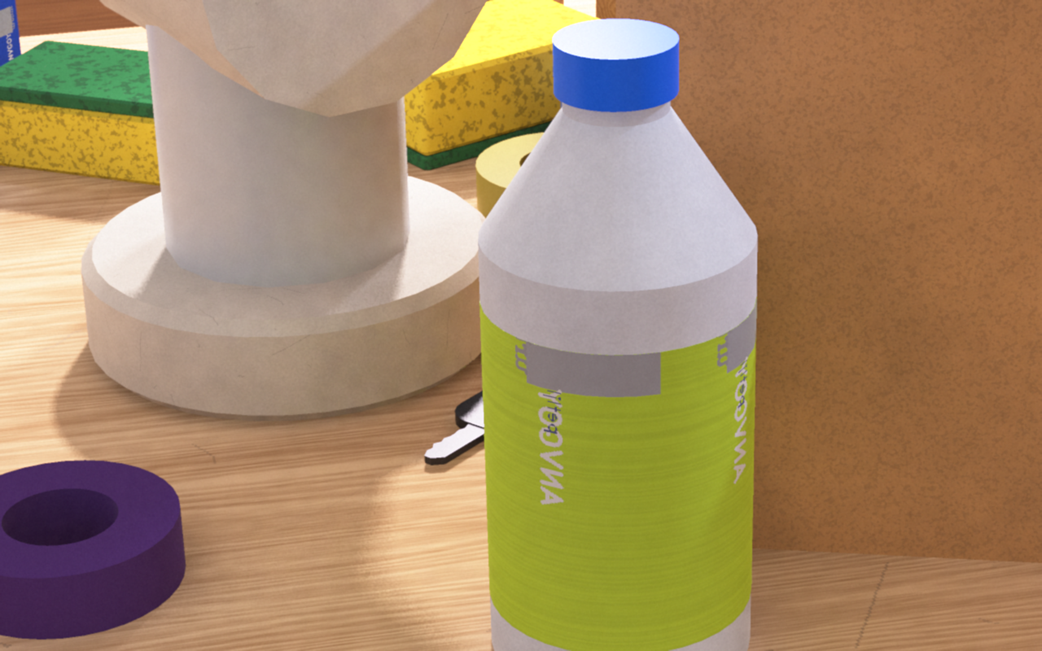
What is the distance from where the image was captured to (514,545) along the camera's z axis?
2.024 feet

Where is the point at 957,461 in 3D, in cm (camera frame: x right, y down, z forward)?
(11.9, 3.7, 67.0)

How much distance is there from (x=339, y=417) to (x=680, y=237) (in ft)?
0.723

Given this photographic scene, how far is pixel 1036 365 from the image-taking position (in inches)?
25.79

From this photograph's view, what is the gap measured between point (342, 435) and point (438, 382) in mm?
43

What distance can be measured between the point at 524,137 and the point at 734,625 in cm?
34.5

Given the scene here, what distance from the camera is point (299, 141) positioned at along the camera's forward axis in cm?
75.7

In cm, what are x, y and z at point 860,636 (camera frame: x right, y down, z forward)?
(9.0, 8.2, 64.8)

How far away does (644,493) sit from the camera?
596 mm

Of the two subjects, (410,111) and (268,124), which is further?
(410,111)

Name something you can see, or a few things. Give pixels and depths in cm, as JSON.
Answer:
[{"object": "bottle", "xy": [619, 369], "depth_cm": 58.1}]

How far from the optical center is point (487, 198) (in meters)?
0.902

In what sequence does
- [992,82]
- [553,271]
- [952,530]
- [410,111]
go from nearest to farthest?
1. [553,271]
2. [992,82]
3. [952,530]
4. [410,111]

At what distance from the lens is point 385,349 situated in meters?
0.764

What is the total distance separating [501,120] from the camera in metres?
0.972

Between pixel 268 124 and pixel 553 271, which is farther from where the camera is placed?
pixel 268 124

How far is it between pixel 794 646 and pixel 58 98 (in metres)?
0.431

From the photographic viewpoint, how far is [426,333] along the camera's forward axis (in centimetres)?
77.2
